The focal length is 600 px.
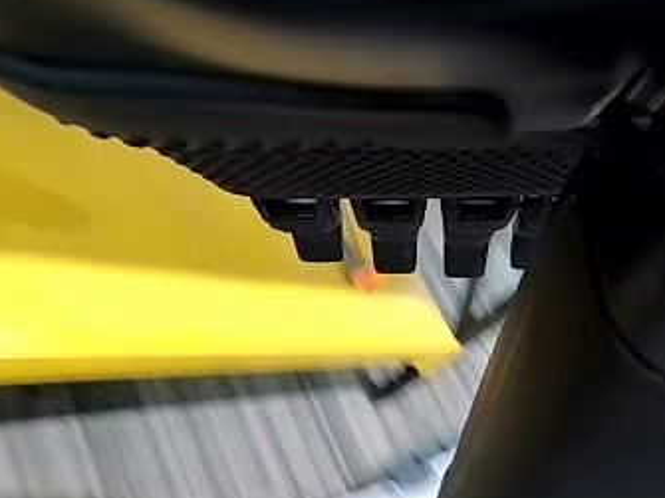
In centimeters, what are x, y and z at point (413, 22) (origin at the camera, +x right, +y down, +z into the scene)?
(0.8, -2.0, 5.6)

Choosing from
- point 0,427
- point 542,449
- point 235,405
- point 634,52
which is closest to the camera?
point 634,52

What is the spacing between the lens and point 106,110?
0.07 meters

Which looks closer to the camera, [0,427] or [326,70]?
[326,70]

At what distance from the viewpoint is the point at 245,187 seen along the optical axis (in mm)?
93

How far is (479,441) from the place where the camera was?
87 millimetres

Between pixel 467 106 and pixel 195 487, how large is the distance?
2.256 feet

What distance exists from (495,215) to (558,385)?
3.3 cm

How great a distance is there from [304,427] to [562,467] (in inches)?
29.97

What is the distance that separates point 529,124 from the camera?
0.06m

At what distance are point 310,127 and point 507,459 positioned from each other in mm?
53

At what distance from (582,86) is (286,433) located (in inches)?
30.29

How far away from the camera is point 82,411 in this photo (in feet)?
2.13

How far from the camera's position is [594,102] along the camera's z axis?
0.197 ft

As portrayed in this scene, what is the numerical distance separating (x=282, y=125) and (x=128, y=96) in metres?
0.02

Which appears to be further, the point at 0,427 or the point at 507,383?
the point at 0,427

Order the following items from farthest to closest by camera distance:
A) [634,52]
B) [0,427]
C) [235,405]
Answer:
[235,405] > [0,427] > [634,52]

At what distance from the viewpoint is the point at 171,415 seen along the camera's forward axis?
2.303 ft

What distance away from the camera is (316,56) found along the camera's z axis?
6.1 centimetres

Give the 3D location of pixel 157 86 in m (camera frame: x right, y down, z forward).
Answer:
(-0.017, -0.016, 0.069)

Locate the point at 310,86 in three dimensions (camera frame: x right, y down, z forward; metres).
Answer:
(-0.002, -0.016, 0.065)

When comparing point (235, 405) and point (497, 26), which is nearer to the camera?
point (497, 26)

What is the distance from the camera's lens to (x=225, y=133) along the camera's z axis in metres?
0.07
